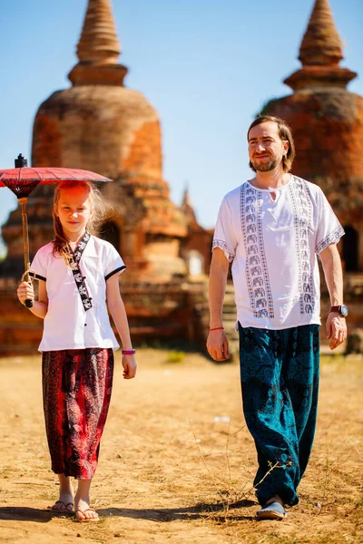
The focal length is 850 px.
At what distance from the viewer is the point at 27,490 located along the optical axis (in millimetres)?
4812

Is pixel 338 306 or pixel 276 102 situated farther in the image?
pixel 276 102

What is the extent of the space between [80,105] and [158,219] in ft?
11.3

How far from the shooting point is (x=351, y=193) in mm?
21328

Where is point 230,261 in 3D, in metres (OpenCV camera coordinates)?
(0.27, -0.06, 4.66)

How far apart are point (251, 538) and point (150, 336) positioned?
13535 mm

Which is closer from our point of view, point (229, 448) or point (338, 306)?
point (338, 306)

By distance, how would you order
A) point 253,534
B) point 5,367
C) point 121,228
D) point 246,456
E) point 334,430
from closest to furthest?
point 253,534
point 246,456
point 334,430
point 5,367
point 121,228

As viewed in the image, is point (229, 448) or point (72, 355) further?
point (229, 448)

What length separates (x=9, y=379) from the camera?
40.9ft

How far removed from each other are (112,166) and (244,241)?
16502mm

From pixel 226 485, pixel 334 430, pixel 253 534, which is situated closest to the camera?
pixel 253 534

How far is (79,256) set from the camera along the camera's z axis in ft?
14.4

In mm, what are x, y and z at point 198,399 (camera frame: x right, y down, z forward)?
(199, 1508, 10039)

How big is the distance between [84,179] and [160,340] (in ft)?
43.2

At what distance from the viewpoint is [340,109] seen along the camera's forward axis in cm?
2183

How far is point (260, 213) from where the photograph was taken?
4.43 m

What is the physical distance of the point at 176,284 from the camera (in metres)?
17.6

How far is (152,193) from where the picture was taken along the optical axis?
2064 centimetres

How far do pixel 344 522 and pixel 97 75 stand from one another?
19.1 metres

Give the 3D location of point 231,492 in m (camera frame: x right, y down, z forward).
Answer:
(0.29, 1.26, 4.82)

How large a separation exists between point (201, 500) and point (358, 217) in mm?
17167

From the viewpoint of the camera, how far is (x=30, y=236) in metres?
20.3
